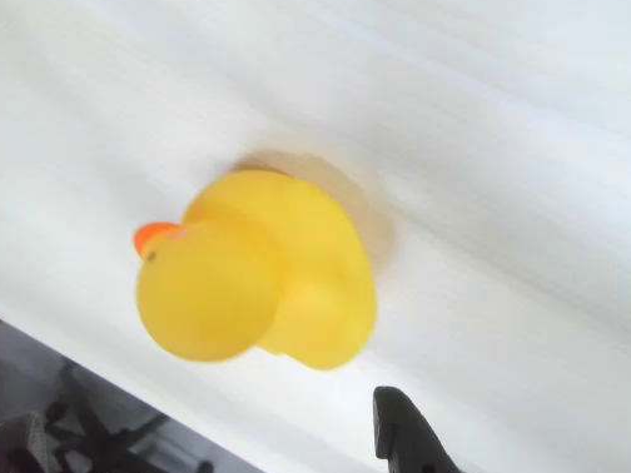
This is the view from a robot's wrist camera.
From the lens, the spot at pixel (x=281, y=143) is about 6.5 in away.
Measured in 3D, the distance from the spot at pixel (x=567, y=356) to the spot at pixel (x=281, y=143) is 5.1 in.
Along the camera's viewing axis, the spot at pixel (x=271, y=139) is 6.5 in out.
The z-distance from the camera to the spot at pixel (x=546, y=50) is 5.4 in.
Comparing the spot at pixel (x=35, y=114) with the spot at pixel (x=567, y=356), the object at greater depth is the spot at pixel (x=35, y=114).
